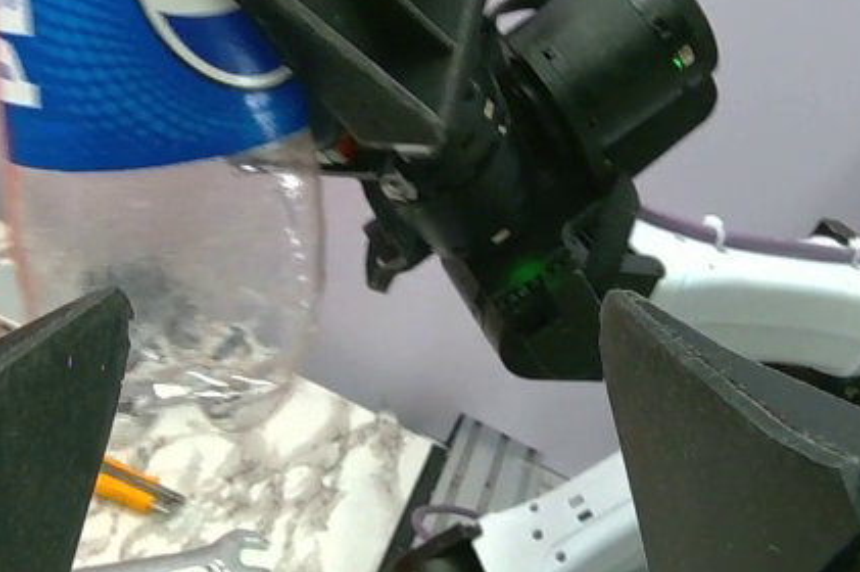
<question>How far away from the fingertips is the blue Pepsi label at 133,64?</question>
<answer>approx 60 millimetres</answer>
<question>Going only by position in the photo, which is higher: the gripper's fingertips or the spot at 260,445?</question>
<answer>the gripper's fingertips</answer>
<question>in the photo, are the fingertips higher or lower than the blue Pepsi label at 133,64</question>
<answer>lower</answer>
